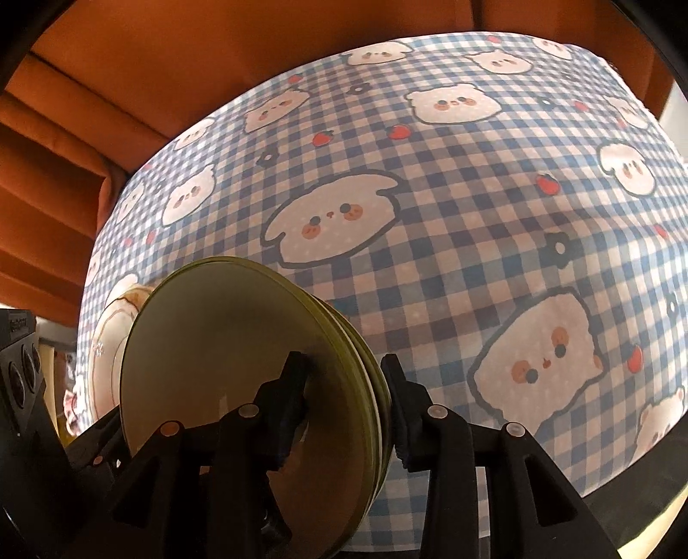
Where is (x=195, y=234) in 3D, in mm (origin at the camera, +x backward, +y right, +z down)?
(-258, -163, -68)

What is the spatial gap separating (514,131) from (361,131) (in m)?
0.157

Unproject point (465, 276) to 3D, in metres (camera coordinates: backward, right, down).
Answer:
(-0.163, 0.082, -0.012)

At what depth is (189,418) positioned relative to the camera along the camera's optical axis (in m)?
0.121

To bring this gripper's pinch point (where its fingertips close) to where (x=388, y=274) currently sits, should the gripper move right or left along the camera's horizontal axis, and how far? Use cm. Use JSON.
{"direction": "right", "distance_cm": 3.1}

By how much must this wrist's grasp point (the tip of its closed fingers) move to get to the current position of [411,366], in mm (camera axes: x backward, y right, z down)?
(-29, 43, 8)

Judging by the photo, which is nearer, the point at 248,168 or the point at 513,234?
the point at 513,234

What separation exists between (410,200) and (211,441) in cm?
19.6

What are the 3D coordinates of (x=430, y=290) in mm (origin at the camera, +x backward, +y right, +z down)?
(-168, 58, -3)

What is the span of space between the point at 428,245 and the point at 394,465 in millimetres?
151

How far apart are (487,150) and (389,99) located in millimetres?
129

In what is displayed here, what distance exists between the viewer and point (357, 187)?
0.208 meters

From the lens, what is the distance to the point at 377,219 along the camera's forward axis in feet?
0.638

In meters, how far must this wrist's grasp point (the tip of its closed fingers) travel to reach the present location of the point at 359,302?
0.061

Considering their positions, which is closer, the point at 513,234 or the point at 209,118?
the point at 513,234

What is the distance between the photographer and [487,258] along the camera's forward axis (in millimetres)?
161

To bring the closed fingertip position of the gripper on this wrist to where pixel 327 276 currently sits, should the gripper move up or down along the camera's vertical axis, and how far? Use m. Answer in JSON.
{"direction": "up", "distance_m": 0.050}

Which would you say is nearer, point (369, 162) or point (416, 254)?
point (416, 254)

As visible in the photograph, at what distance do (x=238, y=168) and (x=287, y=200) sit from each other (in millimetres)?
104

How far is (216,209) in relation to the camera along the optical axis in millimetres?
259

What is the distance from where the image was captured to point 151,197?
336 millimetres

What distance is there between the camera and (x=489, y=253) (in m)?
0.161

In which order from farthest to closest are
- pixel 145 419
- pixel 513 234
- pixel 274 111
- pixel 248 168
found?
1. pixel 274 111
2. pixel 248 168
3. pixel 513 234
4. pixel 145 419

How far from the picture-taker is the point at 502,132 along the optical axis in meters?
0.184

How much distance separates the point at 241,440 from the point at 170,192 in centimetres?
38.9

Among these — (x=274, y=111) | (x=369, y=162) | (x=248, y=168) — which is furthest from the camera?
(x=274, y=111)

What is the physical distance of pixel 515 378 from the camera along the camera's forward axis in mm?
136
